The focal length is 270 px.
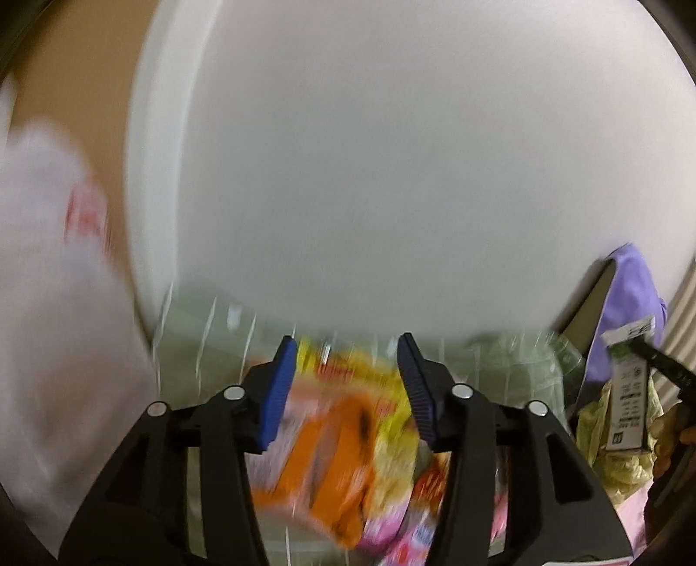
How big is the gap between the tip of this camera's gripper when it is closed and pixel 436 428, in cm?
7.1

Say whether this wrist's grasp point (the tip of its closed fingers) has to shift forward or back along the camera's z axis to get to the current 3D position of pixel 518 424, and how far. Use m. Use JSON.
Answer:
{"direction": "back", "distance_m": 0.070}

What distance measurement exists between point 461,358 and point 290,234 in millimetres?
235

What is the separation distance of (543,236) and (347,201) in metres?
0.23

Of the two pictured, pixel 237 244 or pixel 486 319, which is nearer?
pixel 237 244

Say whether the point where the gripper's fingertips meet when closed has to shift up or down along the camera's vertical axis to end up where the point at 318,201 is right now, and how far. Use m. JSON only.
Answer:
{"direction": "up", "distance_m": 0.094}

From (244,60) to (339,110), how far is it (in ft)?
0.25

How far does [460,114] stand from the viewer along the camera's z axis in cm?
16.1

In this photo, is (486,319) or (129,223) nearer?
(129,223)

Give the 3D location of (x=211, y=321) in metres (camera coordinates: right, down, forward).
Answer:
(-0.131, 0.042, 0.239)

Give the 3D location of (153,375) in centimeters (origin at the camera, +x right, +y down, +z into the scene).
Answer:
(-16.7, 8.4, 18.0)

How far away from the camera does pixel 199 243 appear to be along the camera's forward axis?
20.3cm

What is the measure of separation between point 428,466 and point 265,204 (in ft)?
0.87

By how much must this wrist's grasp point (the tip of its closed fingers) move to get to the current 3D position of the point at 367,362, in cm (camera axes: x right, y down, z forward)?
(2.3, 4.3, 11.4)

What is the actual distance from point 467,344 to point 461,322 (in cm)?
2.8

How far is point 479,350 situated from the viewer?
28.2 centimetres

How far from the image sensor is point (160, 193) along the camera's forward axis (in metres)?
0.17

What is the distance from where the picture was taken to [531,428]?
5.4 cm

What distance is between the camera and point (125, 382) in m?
0.15

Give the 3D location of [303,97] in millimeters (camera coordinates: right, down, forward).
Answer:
(-27, -121, 147)

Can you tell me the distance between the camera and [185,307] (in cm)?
22.6

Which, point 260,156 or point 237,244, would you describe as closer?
point 260,156

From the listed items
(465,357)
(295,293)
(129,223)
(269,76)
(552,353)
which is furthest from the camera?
(552,353)

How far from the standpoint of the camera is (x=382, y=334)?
30.0cm

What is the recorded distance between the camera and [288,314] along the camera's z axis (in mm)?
264

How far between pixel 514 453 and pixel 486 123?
21.7 cm

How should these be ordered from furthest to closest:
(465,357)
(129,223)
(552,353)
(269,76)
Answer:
(552,353) > (465,357) > (129,223) > (269,76)
